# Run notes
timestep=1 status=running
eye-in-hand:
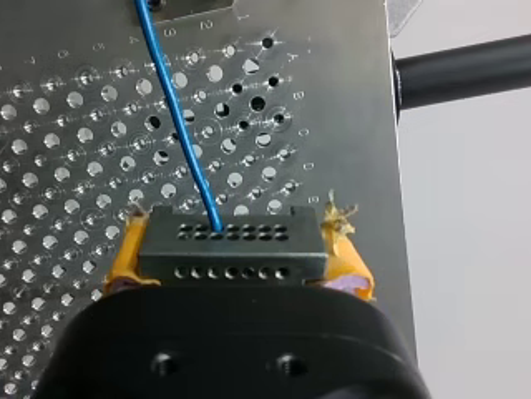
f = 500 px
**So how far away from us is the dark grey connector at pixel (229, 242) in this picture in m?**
Approx. 0.112m.

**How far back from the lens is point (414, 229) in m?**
Approx. 0.337m.

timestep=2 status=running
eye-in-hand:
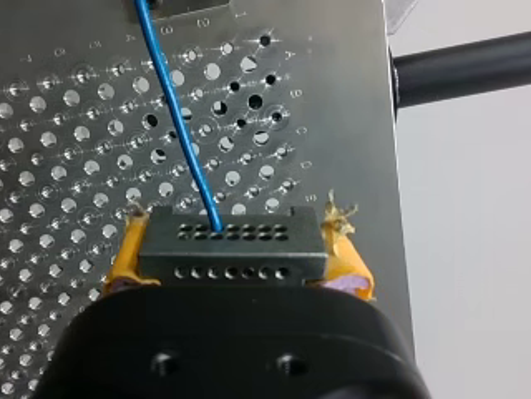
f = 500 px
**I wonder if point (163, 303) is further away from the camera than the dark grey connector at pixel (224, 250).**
No.

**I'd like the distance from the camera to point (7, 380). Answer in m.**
Approx. 0.331m.

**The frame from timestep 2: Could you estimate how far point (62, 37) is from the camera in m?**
Approx. 0.265m.

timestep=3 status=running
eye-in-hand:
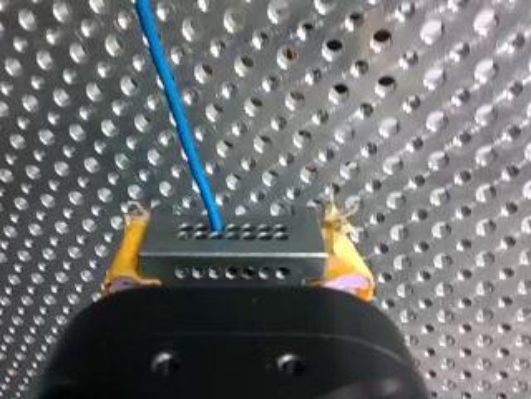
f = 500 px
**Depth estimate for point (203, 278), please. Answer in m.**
Approx. 0.113m.

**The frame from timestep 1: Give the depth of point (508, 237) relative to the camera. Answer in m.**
Approx. 0.343m.

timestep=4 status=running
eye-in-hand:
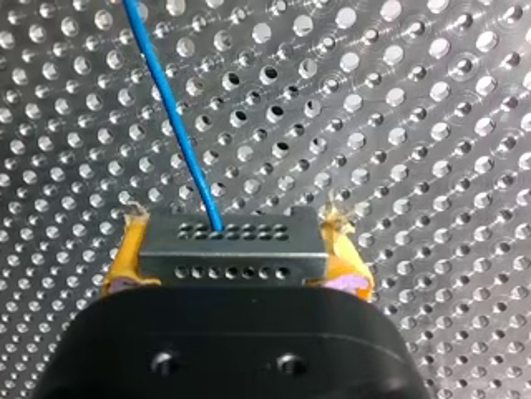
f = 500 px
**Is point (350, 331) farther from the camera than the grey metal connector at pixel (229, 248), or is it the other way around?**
The grey metal connector at pixel (229, 248).

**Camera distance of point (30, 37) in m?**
Approx. 0.263m.

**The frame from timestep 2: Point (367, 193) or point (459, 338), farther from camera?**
Point (459, 338).

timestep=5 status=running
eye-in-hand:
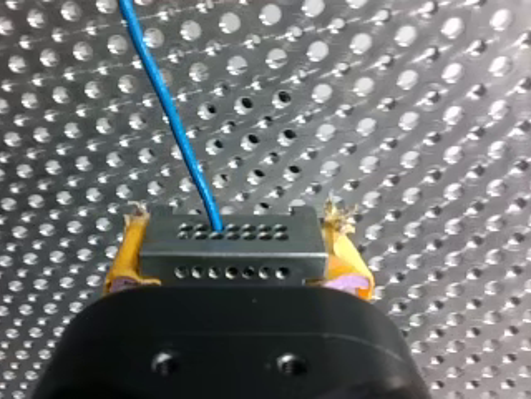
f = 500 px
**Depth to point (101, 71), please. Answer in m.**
Approx. 0.261m.

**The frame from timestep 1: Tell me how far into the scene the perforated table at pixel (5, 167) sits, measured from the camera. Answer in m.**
Approx. 0.288m.

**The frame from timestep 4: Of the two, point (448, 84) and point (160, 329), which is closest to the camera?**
Point (160, 329).

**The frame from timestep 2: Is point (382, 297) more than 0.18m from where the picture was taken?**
Yes.

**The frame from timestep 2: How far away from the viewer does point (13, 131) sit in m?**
Approx. 0.280m.

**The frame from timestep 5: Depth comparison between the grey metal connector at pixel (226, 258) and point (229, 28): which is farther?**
Point (229, 28).

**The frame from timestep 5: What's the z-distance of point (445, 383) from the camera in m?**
Approx. 0.318m.

